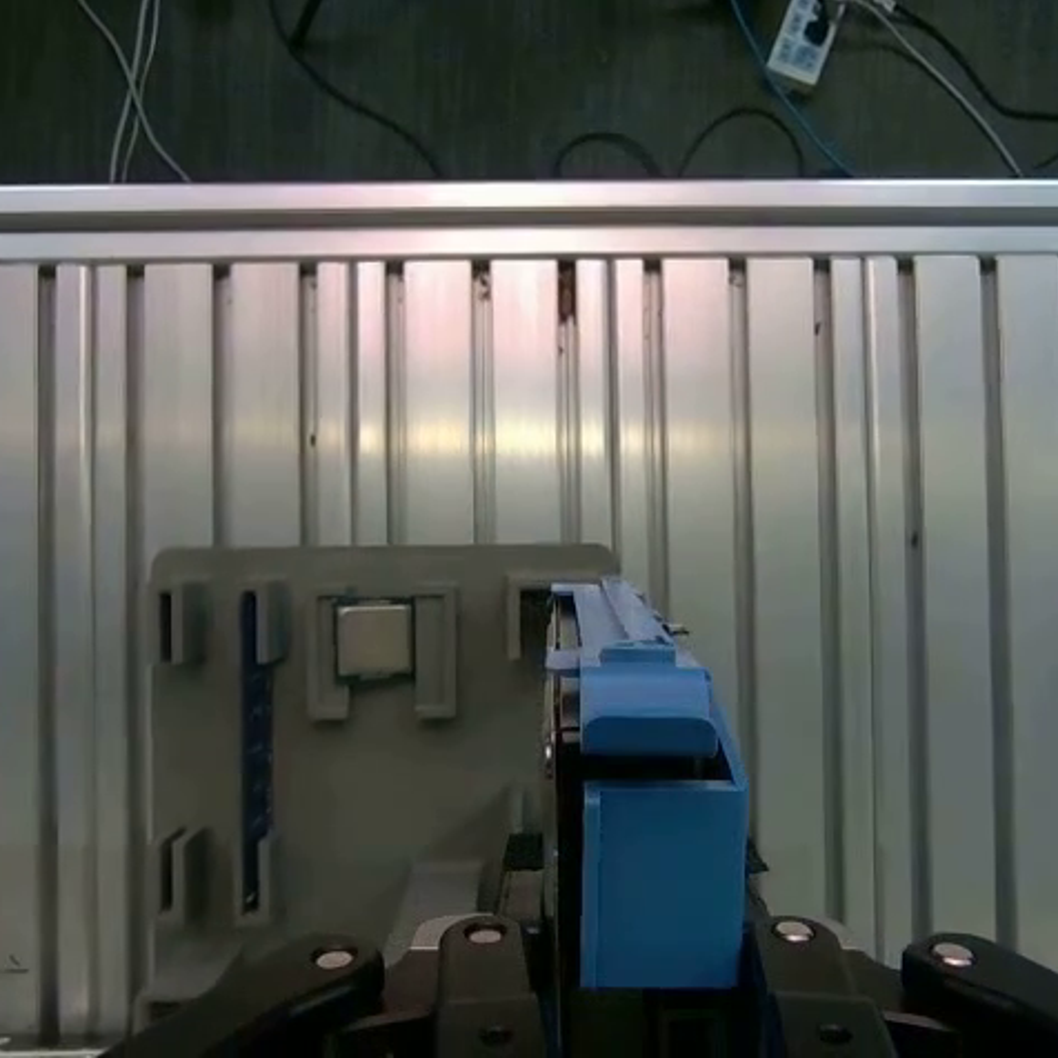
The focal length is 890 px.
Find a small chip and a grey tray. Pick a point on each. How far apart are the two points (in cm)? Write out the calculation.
Small chip: pixel (378, 641), depth ~ 38.7 cm
Grey tray: pixel (383, 834), depth ~ 39.3 cm
Difference across the image ~ 8.7 cm
Depth difference = 39.3 - 38.7 = 0.6 cm
Total distance = sqrt(difference across the image**2 + depth difference**2) = sqrt(8.7**2 + 0.6**2) = 8.7 cm
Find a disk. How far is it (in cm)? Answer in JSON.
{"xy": [645, 814], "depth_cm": 11.0}
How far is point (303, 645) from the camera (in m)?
0.39
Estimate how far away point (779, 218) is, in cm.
41.7
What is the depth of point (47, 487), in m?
0.41
